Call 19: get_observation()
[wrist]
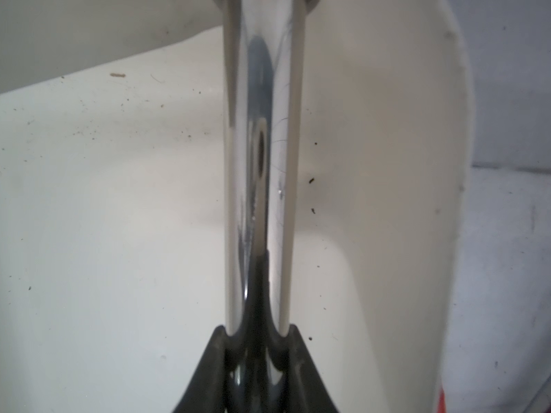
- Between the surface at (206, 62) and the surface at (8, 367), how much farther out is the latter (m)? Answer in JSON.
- {"value_m": 0.038}
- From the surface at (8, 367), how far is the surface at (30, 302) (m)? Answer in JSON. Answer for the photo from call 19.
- {"value_m": 0.059}
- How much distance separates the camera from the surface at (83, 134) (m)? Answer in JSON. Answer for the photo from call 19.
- {"value_m": 0.128}
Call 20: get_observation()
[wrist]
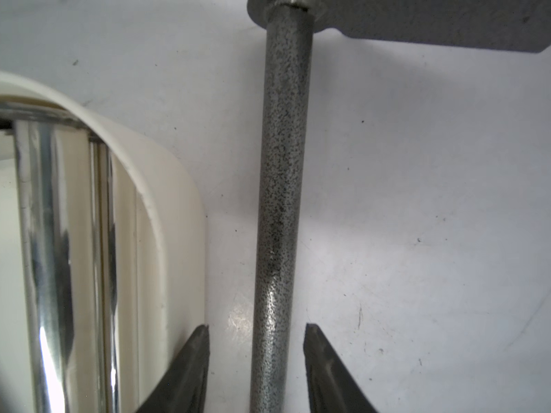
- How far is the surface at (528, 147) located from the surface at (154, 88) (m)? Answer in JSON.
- {"value_m": 0.216}
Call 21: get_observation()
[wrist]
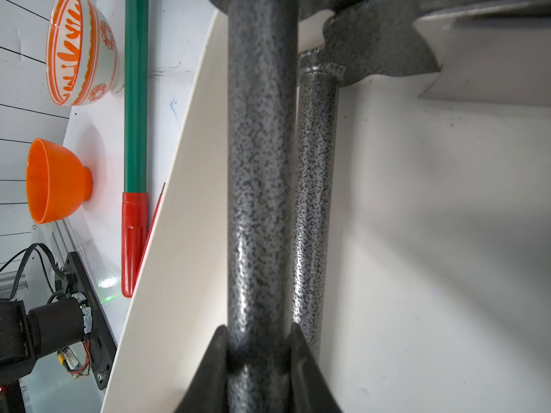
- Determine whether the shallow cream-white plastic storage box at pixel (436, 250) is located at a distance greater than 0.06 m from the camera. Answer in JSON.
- {"value": true}
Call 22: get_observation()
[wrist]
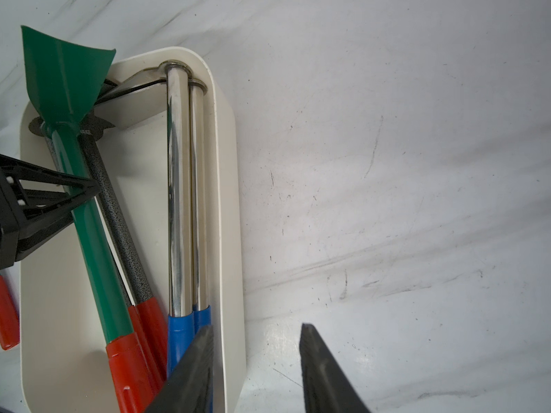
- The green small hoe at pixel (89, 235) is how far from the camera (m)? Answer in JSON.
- {"value_m": 0.208}
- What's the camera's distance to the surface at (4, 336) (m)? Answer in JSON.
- {"value_m": 0.320}
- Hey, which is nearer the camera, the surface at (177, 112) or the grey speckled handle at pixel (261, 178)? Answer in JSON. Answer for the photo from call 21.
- {"value": "grey speckled handle at pixel (261, 178)"}
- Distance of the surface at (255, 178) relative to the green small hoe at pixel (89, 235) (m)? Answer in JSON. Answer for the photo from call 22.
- {"value_m": 0.177}
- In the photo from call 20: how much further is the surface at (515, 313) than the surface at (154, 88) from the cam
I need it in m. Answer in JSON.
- {"value_m": 0.033}
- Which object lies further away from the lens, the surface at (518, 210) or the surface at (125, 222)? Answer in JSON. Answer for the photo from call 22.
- {"value": "surface at (125, 222)"}
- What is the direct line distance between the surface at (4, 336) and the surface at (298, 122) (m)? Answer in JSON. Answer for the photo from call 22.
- {"value_m": 0.522}
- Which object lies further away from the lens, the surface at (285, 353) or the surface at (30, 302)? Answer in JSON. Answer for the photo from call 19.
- {"value": "surface at (30, 302)"}
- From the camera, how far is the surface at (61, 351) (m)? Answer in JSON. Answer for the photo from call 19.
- {"value_m": 0.154}
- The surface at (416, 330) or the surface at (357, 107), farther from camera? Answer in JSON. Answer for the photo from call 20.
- {"value": "surface at (416, 330)"}
